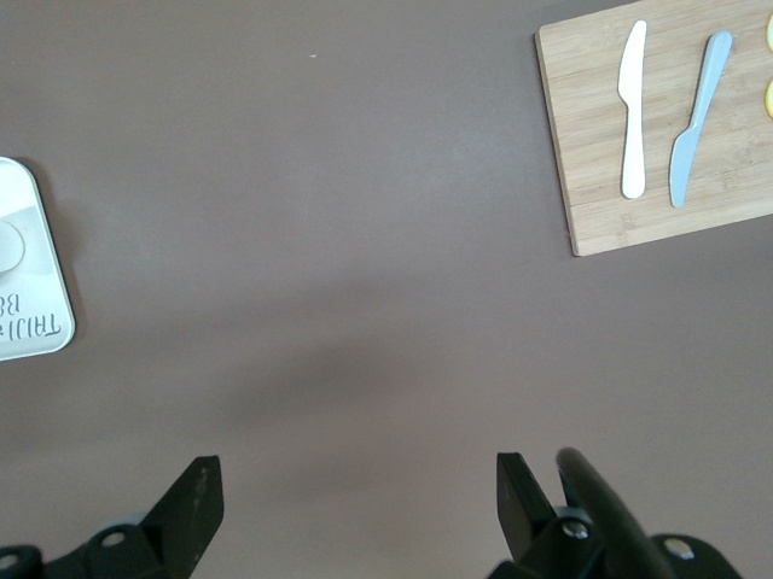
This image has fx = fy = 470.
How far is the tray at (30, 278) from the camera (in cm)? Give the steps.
True size ≈ 19.2 cm
Opposite edges: (38, 186), (38, 355)
Apparent size = 355 - 186 = 169 px
Depth = focal length × true size / apparent size = 470 × 19.2 / 169 = 53.4 cm
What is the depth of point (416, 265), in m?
0.516
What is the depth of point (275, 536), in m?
0.569
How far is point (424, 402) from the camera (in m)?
0.539
